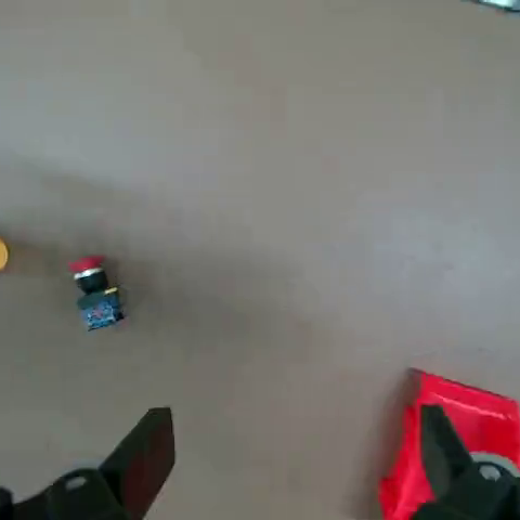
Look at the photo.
1. Which ways, and how much each, should the gripper shift so its fingertips land on the red cap seen at (89, 262)? I need it in m. Answer in a sentence.
Move 0.245 metres to the left, 0.019 metres up and 0.297 metres forward.
